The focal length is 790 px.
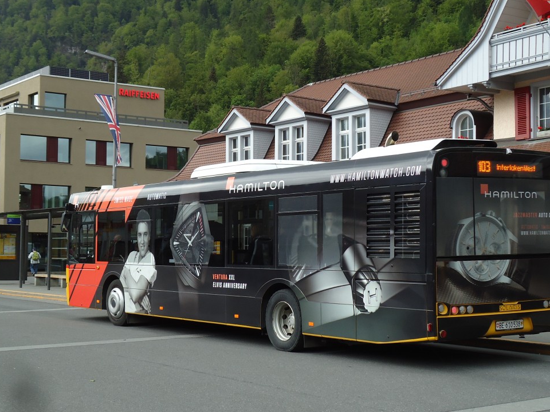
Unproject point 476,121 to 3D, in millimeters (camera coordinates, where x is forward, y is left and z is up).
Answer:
(23770, -6105, 2572)

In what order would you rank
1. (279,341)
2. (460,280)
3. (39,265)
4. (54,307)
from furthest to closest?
(39,265) → (54,307) → (279,341) → (460,280)

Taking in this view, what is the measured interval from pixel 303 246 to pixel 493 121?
43.6ft

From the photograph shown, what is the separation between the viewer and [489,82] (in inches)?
873

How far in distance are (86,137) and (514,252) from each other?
48.9 m

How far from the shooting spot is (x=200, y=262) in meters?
14.2

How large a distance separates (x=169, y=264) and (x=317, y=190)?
4.36 m

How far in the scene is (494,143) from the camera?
36.9 ft

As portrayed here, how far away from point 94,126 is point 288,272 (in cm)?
4687

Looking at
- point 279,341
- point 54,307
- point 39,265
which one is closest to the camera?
point 279,341

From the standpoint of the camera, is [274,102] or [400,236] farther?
[274,102]

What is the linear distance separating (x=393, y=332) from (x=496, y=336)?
1369mm

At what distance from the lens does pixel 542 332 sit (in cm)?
1080

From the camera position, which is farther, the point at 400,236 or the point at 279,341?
the point at 279,341

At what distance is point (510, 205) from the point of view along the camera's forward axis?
35.2 feet

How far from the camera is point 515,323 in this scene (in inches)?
418

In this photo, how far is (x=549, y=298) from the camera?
11.1 m

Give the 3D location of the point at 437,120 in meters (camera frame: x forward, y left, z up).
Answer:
(24.91, -5.15, 2.71)

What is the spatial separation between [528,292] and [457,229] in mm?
1543

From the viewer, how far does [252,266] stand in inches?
508

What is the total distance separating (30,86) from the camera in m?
59.7

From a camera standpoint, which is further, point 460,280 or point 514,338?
point 514,338

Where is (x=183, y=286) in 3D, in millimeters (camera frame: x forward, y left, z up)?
(14611, 1702, -1499)
